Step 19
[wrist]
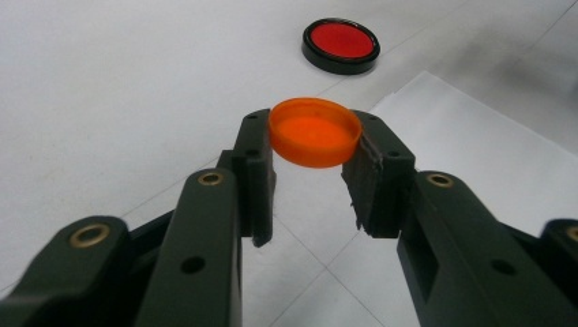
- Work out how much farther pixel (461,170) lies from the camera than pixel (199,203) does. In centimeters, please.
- 13.1 cm, approximately.
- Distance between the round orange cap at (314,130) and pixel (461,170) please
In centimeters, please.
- Best guess: 14.2 cm.
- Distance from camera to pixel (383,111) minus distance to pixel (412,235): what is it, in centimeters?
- 14.6 cm behind.
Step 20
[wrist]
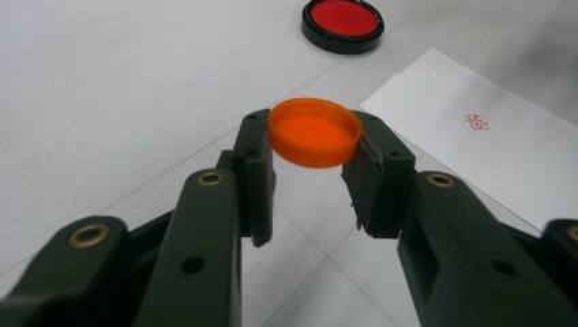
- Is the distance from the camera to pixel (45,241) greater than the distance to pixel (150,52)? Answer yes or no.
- no
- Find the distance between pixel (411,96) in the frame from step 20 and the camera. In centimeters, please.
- Roughly 21.3 cm from the viewpoint.
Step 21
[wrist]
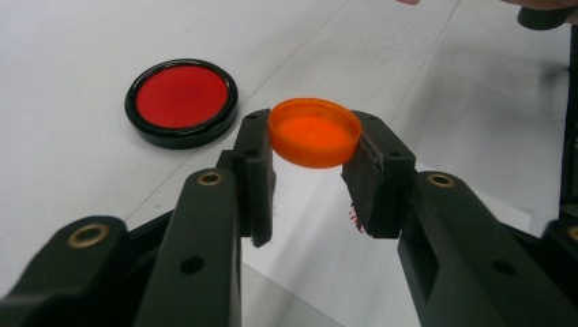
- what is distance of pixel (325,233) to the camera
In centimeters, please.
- It's roughly 15.3 cm from the lens.
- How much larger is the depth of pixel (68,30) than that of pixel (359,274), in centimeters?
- Pixel (68,30) is 8.8 cm farther back.
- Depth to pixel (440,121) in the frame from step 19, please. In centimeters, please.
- That's 22.7 cm.
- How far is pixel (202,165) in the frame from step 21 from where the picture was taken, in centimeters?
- It's roughly 17.1 cm from the lens.
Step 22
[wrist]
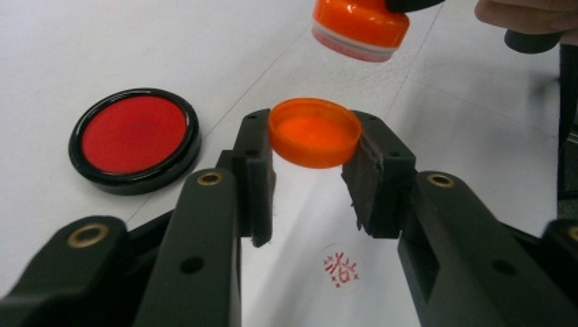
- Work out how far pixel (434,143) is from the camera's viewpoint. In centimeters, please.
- Pixel (434,143) sits about 18.9 cm away.
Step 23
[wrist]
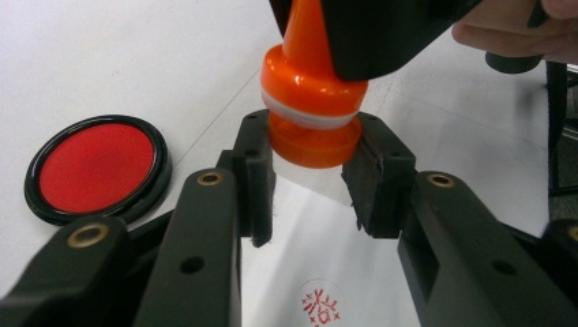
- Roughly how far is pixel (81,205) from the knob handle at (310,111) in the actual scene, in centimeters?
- Roughly 12.5 cm in a straight line.
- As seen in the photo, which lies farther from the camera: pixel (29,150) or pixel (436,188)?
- Pixel (29,150), by depth.
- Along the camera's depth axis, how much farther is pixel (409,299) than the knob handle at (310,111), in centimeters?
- It's 5.6 cm farther away.
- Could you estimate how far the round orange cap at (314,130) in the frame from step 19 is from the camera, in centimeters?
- Roughly 11.1 cm from the viewpoint.
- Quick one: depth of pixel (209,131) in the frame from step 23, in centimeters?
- 18.4 cm or so.
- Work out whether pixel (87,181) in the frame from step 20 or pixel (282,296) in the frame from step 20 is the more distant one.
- Looks like pixel (87,181) in the frame from step 20.
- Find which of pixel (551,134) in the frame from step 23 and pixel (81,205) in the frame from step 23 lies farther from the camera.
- The more distant is pixel (551,134) in the frame from step 23.
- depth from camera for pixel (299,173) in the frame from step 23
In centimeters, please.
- The camera is 17.0 cm from pixel (299,173) in the frame from step 23.
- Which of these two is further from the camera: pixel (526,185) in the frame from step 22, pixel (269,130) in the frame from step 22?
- Pixel (526,185) in the frame from step 22, it's more distant.
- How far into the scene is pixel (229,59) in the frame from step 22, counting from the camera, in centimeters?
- It's roughly 22.1 cm from the lens.
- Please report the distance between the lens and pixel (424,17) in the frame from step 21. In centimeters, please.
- Somewhere near 28.2 cm.
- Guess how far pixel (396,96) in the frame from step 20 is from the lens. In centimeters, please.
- The depth is 21.2 cm.
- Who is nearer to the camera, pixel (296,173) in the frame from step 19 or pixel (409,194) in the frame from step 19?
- Pixel (409,194) in the frame from step 19 is in front.
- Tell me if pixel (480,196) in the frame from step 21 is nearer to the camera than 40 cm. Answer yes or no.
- yes
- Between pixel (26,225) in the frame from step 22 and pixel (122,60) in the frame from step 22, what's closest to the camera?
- Pixel (26,225) in the frame from step 22 is the nearer one.
